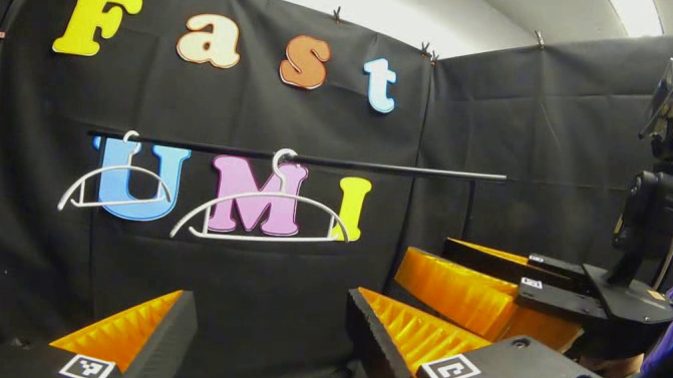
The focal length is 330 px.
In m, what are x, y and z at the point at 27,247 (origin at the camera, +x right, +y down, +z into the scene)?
(-1.036, 0.294, 0.712)

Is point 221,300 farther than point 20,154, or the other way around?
point 221,300

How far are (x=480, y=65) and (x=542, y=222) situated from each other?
73.9 centimetres

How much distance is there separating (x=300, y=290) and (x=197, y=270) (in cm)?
42.8

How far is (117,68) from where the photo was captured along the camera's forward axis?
32.43 inches

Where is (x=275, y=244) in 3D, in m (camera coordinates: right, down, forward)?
(-0.222, 0.239, 1.175)

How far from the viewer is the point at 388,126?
1.40m

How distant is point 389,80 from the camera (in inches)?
54.59

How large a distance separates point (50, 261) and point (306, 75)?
1.28 meters

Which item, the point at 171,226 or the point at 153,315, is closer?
the point at 153,315

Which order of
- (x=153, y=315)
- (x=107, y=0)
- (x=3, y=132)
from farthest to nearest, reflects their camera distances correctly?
(x=107, y=0), (x=3, y=132), (x=153, y=315)

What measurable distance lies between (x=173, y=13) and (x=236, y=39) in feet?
0.91

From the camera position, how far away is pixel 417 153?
149.2 centimetres

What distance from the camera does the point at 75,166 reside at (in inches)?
31.05

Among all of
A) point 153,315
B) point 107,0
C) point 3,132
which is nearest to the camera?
point 153,315

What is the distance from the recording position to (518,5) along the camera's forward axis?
202.2 cm

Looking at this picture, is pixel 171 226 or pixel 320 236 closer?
pixel 171 226

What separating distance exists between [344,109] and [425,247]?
791mm

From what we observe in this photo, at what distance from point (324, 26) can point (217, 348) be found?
1619mm

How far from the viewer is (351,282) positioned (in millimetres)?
1373

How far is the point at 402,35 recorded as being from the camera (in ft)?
4.91

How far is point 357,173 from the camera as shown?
133.4 centimetres

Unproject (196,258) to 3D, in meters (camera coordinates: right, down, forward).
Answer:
(-0.479, 0.292, 1.032)
